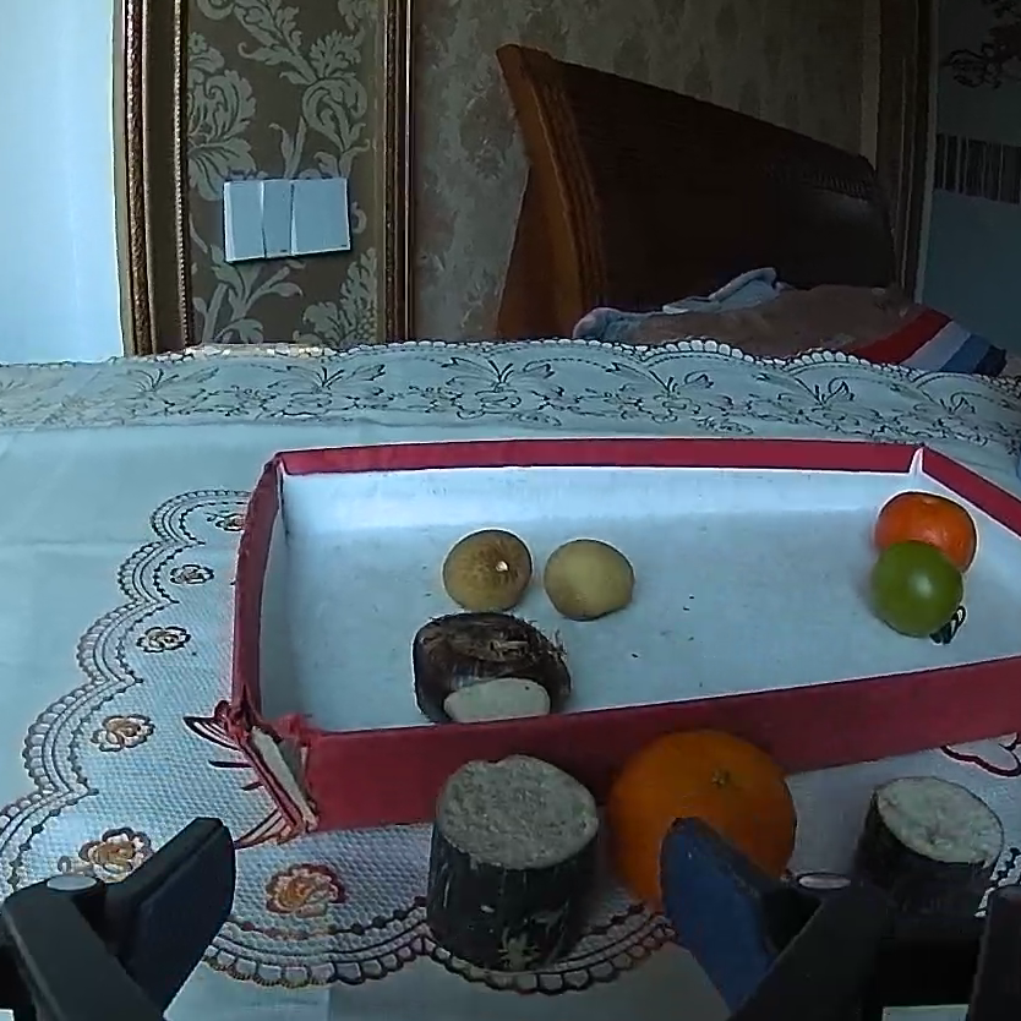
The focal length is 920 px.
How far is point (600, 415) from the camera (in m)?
0.551
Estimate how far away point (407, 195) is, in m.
1.070
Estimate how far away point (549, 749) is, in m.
0.202
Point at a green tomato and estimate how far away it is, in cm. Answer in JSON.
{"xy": [916, 587], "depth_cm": 28.8}
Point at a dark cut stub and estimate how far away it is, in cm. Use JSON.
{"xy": [516, 866], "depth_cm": 16.4}
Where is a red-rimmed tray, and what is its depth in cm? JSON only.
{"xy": [623, 741], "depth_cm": 20.4}
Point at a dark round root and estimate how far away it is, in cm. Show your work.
Position in the image: (491, 666)
Endpoints: (412, 672), (563, 655)
Span in pixels = √((563 − 412)² + (672 − 655)²) = 152 px
Actual span ≈ 4.1 cm
Distance from the camera = focal length × actual span ÷ span in pixels = 920 × 4.1 ÷ 152 = 24.8 cm
